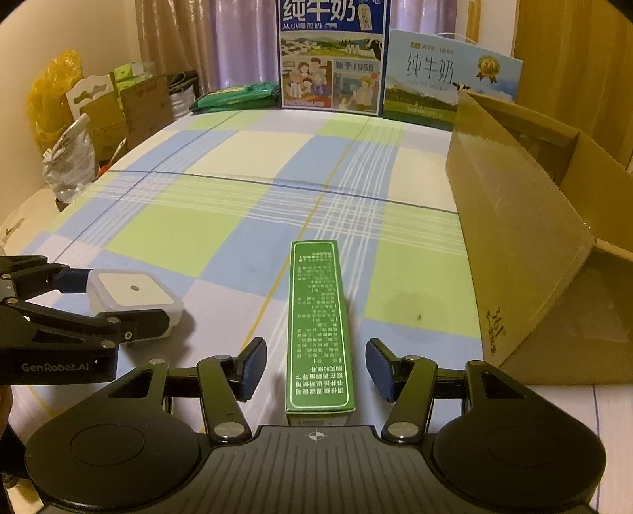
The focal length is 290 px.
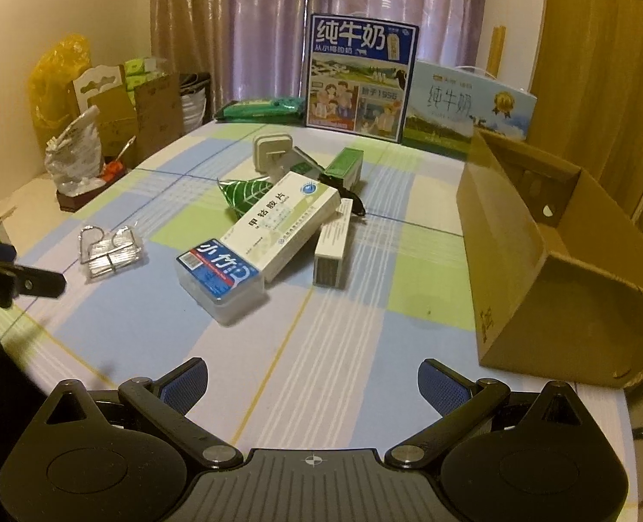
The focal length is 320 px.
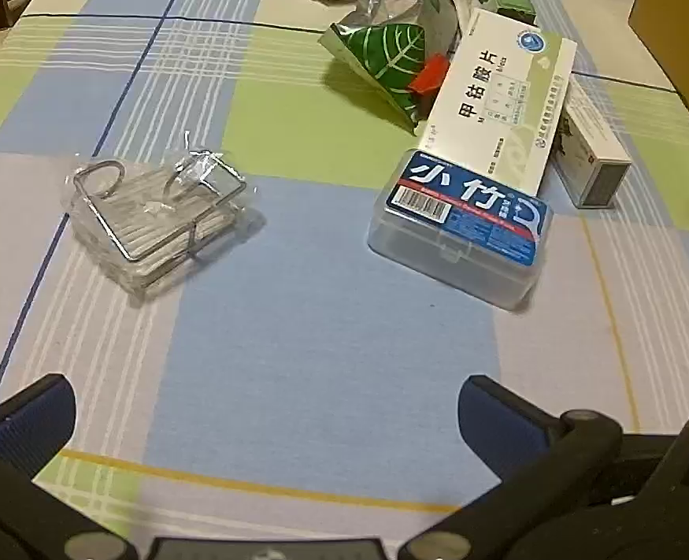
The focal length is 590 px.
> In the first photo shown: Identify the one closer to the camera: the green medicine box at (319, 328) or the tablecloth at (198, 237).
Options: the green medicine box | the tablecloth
the green medicine box
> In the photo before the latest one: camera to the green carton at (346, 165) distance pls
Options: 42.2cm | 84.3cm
42.2cm
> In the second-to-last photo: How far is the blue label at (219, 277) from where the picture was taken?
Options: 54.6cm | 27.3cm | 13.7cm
27.3cm
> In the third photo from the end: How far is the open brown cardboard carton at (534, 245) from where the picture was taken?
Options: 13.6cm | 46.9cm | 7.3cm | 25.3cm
13.6cm
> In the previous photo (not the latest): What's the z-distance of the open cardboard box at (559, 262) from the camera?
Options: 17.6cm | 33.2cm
17.6cm
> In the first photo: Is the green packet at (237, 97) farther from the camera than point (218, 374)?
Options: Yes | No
Yes
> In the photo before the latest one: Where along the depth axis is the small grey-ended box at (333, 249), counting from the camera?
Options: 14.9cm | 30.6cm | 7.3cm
30.6cm
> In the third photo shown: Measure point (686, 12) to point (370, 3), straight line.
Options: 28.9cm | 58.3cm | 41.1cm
28.9cm
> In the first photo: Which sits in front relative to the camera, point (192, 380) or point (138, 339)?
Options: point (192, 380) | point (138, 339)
point (192, 380)
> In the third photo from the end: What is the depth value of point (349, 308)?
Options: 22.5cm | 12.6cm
22.5cm
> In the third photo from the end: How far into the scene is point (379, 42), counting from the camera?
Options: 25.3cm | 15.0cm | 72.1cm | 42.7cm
42.7cm
